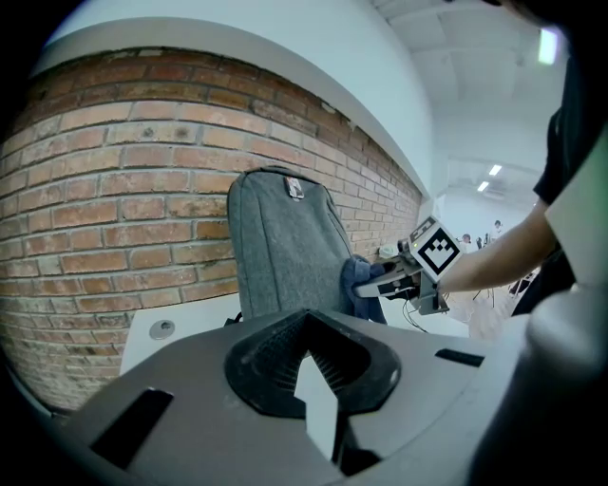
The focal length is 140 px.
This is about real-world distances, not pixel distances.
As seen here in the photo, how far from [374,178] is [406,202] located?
0.763 m

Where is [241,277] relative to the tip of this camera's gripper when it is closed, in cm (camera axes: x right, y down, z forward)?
(-11.0, 0.4, 10.0)

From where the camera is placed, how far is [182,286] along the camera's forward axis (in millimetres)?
304

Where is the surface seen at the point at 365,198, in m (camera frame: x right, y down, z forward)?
(0.320, -0.231, 0.733)

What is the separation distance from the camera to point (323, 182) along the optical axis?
52.4cm

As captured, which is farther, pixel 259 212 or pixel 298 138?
pixel 298 138

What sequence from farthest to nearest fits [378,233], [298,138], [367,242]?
[378,233] > [367,242] > [298,138]

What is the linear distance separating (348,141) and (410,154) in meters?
0.536

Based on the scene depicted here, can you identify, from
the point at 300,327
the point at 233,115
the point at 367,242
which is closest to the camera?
the point at 300,327

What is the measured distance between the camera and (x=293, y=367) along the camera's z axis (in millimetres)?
85

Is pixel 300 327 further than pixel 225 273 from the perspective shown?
No

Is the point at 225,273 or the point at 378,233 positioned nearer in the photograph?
the point at 225,273

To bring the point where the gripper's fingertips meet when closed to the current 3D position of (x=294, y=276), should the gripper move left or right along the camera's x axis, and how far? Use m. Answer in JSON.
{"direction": "left", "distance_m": 0.028}

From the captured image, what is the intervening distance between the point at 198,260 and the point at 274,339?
1.206ft

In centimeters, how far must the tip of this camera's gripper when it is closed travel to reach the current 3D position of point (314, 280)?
12.4

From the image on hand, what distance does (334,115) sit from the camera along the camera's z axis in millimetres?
466

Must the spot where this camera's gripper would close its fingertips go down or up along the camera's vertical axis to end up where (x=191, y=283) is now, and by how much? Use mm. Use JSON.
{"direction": "down", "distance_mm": 62}

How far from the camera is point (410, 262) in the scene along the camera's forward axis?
0.653ft

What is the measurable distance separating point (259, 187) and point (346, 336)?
31.2 cm

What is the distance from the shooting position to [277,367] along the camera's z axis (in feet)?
0.230

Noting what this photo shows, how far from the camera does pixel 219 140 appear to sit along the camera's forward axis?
11.12 inches

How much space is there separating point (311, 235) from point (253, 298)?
15.8 cm

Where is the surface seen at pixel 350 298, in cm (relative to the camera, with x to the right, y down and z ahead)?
(8.4, 11.2, 26.1)

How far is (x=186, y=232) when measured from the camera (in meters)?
0.291

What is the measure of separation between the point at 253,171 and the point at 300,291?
0.911 ft

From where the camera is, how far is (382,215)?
3.023 feet

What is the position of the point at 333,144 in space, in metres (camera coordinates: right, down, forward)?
(0.110, -0.388, 0.507)
